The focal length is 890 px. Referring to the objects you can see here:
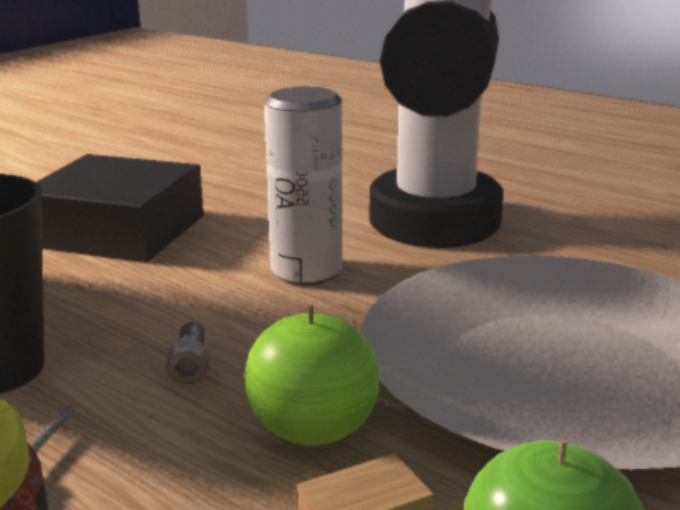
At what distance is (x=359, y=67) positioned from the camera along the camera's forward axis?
4.228 feet

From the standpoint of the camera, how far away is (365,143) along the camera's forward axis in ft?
3.128

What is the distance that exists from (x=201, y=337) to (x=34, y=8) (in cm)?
110.1

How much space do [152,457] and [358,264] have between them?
0.864 feet

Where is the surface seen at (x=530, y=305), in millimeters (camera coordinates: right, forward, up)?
(125, 600, -33)

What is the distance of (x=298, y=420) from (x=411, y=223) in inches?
11.36

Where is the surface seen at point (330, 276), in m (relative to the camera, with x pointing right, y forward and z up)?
(-0.007, 0.644, -0.015)

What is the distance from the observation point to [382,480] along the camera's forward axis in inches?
16.32

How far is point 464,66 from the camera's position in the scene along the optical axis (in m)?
0.647

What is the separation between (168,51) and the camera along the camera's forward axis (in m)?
1.423

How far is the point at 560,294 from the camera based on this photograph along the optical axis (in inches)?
23.85

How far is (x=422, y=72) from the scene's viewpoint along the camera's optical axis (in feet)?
2.148

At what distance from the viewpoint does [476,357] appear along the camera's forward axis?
545mm

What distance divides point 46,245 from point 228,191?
188mm
